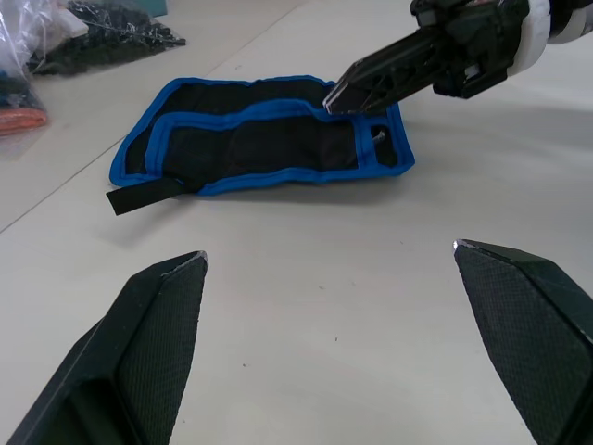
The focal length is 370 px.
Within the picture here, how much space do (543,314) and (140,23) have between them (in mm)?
466

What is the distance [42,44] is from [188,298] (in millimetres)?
402

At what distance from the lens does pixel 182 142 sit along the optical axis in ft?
0.863

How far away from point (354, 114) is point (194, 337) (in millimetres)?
216

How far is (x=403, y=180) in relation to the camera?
0.247 metres

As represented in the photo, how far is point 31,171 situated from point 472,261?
296mm

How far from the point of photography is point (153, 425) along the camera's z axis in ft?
0.212

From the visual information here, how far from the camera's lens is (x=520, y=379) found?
73 millimetres

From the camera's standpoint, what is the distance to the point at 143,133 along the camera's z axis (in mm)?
275

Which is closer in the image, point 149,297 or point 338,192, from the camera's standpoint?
point 149,297

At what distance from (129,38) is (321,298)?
372 mm

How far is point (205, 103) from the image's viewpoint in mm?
299

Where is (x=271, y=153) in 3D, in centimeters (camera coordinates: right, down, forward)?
(-1.7, -4.5, 24.7)

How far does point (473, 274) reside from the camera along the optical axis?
0.093 metres

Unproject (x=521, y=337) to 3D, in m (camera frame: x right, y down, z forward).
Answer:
(0.045, 0.024, 0.072)

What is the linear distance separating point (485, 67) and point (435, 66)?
0.092ft

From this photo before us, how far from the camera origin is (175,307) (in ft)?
0.253

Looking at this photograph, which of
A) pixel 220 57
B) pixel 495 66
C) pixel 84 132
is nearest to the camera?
pixel 495 66

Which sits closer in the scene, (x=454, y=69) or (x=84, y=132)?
(x=454, y=69)

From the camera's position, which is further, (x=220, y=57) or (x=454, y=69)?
(x=220, y=57)

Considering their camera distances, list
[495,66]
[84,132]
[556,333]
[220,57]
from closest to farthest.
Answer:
[556,333], [495,66], [84,132], [220,57]

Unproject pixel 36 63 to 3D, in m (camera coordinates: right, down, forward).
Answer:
(-0.267, -0.161, 0.371)

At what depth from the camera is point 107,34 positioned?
1.256 ft
